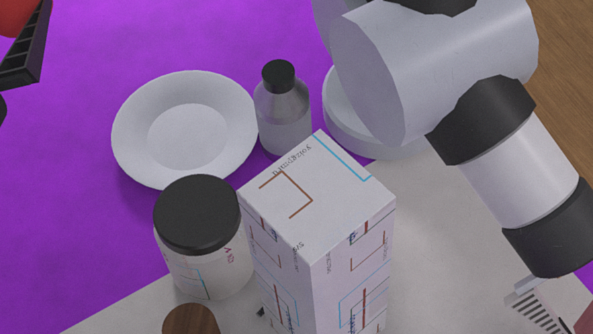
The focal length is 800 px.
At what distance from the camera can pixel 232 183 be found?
30.75 inches

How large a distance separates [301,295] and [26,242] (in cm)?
33.8

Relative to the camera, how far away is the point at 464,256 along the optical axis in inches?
28.43

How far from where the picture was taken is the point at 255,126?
2.606 feet

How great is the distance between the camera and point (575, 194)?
53.3 centimetres

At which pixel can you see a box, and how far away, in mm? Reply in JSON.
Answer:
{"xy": [319, 240], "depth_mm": 492}

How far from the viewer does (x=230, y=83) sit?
827mm

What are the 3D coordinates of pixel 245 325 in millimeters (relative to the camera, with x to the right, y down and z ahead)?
(-45, 138, 699)

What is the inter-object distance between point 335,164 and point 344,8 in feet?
0.585

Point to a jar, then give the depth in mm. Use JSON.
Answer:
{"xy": [202, 236], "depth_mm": 635}

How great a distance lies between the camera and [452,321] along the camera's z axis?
27.12 inches

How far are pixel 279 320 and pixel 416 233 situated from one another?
0.164 m

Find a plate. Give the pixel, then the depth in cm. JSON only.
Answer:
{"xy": [184, 128], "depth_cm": 81.6}

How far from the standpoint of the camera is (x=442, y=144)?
0.536m

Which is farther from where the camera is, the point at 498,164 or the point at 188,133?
the point at 188,133

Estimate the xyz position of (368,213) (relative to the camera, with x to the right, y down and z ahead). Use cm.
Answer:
(4.5, 2.9, 50.0)

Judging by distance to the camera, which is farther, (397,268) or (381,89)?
(397,268)

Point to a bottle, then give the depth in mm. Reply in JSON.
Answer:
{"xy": [281, 109], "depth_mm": 722}

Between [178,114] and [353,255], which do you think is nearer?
[353,255]

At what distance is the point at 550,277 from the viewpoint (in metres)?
0.546

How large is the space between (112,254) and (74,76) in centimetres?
22.8
